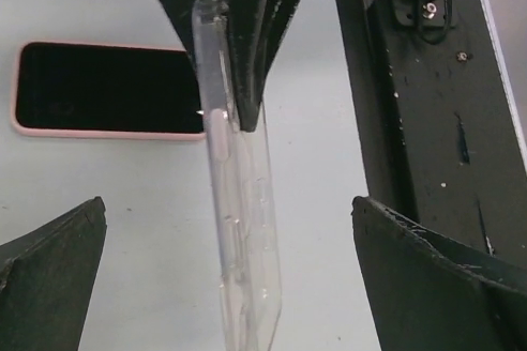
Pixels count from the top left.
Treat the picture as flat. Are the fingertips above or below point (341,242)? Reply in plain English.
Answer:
In the picture, the fingertips are above point (341,242).
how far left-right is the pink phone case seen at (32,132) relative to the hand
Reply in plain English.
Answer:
Relative to the jaws, the side-to-side position of the pink phone case is 14.9 cm left.
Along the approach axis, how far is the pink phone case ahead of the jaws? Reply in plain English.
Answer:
Measured along the approach axis, the fingertips are short of the pink phone case by 12.9 cm.
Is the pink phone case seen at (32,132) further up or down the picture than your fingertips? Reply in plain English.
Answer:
The pink phone case seen at (32,132) is further up in the picture.
